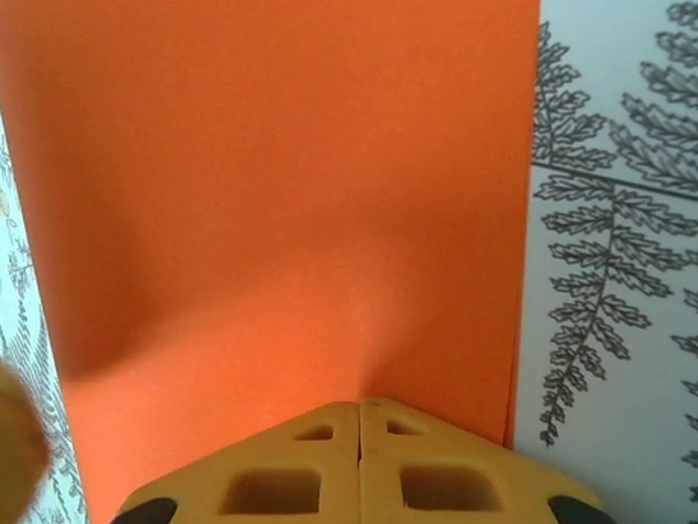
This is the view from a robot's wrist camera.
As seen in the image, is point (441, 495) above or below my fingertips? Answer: below
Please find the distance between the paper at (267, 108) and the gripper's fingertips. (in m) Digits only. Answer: 0.052
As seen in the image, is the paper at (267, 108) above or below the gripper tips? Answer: above
